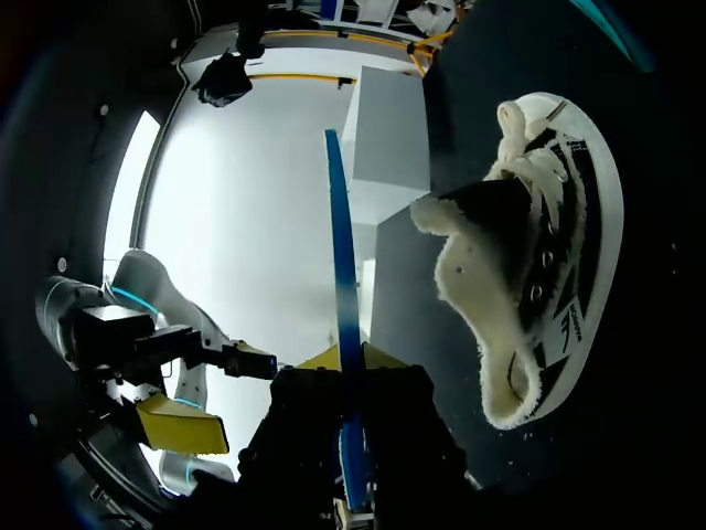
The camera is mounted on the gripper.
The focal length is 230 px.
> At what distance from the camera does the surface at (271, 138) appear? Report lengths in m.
~1.49 metres
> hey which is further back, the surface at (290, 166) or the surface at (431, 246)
The surface at (290, 166)
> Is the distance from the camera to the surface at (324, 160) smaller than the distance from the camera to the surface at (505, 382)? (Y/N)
N
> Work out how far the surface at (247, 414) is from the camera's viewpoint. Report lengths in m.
~1.37 metres
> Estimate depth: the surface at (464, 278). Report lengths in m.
~0.15 metres
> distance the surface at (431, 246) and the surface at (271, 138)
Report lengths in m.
~1.61 metres
